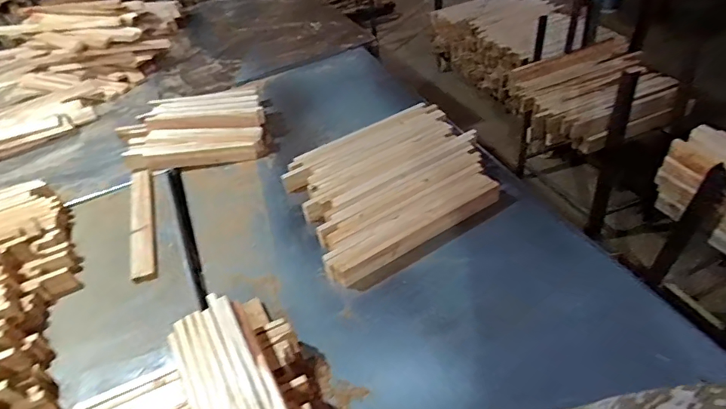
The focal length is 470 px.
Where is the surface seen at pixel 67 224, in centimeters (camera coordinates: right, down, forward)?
(-90.1, 6.1, 138.6)

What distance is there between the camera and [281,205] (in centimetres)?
140.9

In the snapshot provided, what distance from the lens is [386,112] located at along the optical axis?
5.983ft

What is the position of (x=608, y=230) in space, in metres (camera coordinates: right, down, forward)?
(1.047, 0.112, 2.067)

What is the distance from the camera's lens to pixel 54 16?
6.838ft

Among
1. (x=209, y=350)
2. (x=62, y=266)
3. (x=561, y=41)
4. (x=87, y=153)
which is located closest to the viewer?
(x=209, y=350)

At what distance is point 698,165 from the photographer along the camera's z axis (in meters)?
1.310

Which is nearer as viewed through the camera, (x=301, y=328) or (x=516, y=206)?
(x=301, y=328)

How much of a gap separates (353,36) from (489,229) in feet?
4.425

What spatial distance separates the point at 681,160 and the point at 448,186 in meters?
0.706

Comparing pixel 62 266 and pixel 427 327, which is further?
pixel 62 266

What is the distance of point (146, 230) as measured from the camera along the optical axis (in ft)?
4.239

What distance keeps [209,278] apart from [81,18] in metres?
1.625

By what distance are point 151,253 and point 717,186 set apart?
60.29 inches

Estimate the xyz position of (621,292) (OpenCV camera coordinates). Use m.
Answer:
(0.568, 0.194, 1.066)

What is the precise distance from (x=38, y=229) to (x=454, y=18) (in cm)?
234.0

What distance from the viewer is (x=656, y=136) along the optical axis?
75.58 inches

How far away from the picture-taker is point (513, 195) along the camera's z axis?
1.305 m

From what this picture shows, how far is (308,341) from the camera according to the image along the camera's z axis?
1041mm

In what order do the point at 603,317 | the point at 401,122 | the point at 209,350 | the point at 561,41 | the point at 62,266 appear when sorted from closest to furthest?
1. the point at 209,350
2. the point at 603,317
3. the point at 62,266
4. the point at 401,122
5. the point at 561,41

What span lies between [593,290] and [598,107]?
35.75 inches

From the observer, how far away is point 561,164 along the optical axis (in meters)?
2.521

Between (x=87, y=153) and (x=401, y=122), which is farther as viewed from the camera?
(x=87, y=153)
